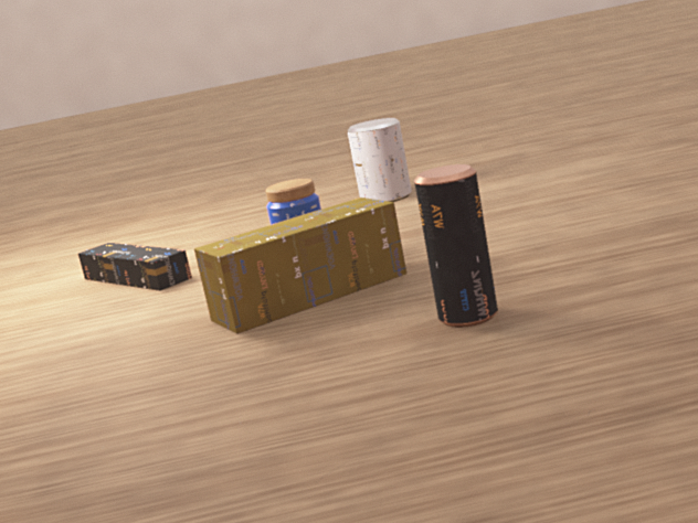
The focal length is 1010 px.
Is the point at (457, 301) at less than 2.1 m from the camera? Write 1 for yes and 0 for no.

1

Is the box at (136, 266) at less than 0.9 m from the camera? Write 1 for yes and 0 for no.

0

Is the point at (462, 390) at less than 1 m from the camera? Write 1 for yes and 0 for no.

1

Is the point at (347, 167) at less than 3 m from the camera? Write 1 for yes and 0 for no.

1

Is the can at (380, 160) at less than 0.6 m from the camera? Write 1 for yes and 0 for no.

0

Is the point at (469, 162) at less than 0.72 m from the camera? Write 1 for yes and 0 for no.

0

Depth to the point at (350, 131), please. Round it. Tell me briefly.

It's 1.4 m away.

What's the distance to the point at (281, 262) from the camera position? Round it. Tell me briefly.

The point at (281, 262) sits about 1.0 m away.

